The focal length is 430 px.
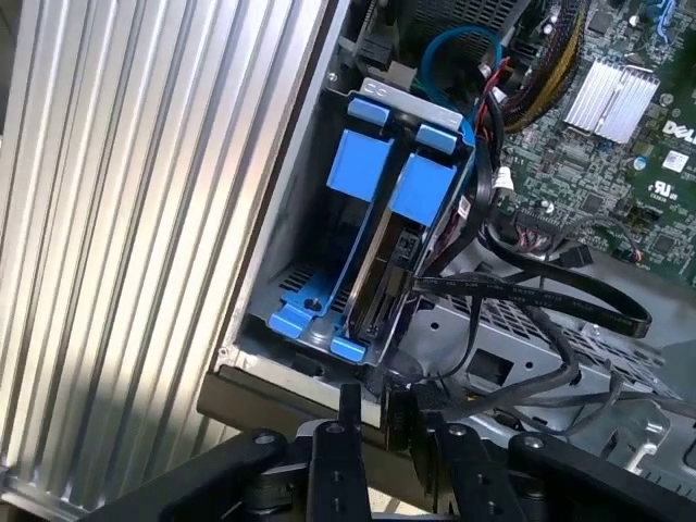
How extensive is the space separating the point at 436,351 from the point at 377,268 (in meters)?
0.087

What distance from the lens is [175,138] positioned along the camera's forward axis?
0.352m

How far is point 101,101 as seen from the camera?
1.156ft

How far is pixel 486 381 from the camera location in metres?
0.256

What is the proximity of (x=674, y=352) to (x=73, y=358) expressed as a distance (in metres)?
0.502

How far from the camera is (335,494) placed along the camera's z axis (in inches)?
3.20

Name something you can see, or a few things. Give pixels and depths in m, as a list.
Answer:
- disk [383, 271]: 0.200 m

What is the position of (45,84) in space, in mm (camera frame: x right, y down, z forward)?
(-255, -152, 357)

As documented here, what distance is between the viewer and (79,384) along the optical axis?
41.8 cm

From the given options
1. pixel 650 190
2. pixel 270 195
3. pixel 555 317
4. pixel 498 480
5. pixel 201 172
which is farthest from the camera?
pixel 201 172

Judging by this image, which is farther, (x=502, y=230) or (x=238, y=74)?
(x=238, y=74)

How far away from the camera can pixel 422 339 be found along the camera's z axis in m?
0.259

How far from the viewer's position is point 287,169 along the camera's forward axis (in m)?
0.179

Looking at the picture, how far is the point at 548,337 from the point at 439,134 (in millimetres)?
164

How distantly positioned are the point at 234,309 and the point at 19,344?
1.172ft

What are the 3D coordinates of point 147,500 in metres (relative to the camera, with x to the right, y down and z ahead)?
(-0.039, 0.045, 0.081)

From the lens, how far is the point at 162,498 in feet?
0.269

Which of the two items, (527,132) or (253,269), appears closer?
(253,269)
